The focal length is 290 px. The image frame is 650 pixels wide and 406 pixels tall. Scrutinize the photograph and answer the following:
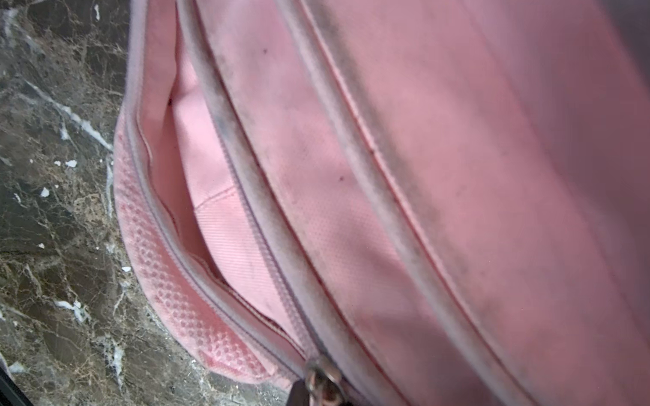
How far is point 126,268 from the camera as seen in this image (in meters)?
0.19

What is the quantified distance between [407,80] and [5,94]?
0.965 ft

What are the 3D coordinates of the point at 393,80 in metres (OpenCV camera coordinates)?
(0.015, -0.024, 0.065)

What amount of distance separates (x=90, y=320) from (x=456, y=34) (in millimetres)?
263

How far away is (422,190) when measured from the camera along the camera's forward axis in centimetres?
6.5

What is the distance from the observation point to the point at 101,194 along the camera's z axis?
0.20 metres

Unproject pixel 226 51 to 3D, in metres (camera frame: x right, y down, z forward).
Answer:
(-0.025, -0.035, 0.075)

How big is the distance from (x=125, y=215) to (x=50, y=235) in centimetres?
14.8

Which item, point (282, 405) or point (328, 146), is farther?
point (282, 405)

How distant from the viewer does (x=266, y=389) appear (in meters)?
0.17

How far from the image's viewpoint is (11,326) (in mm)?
207

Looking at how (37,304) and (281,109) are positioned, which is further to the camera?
(37,304)

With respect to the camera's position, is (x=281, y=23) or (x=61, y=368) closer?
(x=281, y=23)

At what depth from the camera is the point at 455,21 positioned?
6.6cm

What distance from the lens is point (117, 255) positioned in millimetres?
193

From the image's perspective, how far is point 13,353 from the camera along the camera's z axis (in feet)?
0.68

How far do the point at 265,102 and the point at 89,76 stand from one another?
0.661 ft

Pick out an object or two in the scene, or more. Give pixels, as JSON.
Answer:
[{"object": "metal slider", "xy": [325, 376]}]
